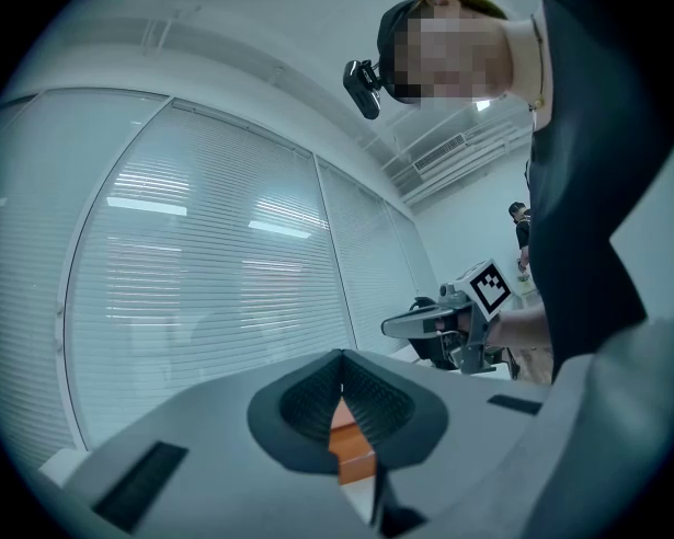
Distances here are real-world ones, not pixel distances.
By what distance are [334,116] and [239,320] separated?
12.882 ft

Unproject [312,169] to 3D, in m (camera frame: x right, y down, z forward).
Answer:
(-0.239, -0.986, 1.463)

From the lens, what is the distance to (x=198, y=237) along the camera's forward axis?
61.1 cm

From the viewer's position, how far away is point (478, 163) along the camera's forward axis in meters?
2.34

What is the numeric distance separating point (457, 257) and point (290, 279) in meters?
3.27

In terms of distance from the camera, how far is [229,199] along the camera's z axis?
77.5 cm

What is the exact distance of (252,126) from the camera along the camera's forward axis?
1.06 meters

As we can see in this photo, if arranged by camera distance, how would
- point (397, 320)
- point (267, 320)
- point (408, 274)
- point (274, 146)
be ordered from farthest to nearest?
1. point (408, 274)
2. point (274, 146)
3. point (267, 320)
4. point (397, 320)

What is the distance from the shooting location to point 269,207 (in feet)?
3.12

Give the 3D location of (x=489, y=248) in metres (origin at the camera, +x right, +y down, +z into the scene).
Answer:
(2.753, -0.375, 2.345)

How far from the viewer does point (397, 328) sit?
0.730 feet

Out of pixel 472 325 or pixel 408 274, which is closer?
pixel 472 325

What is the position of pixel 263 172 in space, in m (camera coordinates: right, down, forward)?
(-0.521, -0.684, 1.012)

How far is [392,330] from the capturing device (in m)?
0.23

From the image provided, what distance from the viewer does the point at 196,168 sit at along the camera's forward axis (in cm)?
66.7

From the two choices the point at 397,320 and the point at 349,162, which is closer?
the point at 397,320

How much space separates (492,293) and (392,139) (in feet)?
14.14

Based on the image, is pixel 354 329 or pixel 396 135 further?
pixel 396 135

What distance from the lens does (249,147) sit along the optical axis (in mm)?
991

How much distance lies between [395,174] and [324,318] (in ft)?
15.24

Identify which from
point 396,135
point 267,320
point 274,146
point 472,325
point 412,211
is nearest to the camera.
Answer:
point 472,325

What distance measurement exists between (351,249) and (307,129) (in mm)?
2098

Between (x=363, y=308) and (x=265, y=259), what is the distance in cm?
78.5
